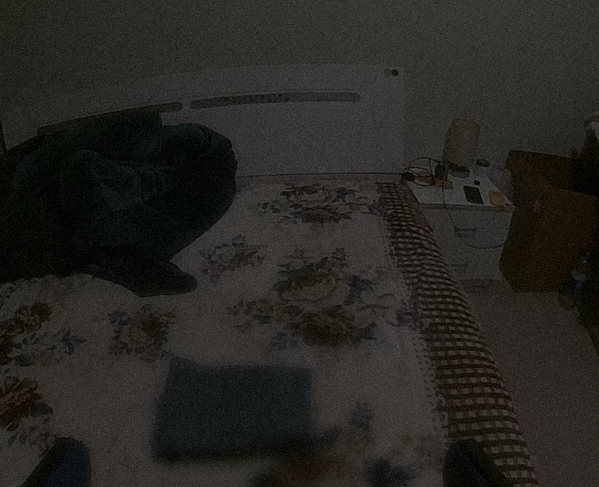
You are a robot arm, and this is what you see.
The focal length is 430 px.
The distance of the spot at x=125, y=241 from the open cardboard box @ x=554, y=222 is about 5.5 feet.
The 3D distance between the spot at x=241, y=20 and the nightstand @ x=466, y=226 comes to 4.0 feet.
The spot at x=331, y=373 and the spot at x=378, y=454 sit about 0.7 feet from each other.
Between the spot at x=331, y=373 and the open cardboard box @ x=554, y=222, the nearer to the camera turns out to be the spot at x=331, y=373.
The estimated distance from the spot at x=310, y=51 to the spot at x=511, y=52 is 3.0 feet.
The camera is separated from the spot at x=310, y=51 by 5.3 feet.
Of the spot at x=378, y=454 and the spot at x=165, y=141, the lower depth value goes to the spot at x=378, y=454.
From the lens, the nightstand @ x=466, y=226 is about 5.5 feet away.
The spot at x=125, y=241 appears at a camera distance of 3.8 feet.
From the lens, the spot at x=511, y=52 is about 5.3 feet away.
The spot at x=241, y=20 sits 5.1 feet from the camera.
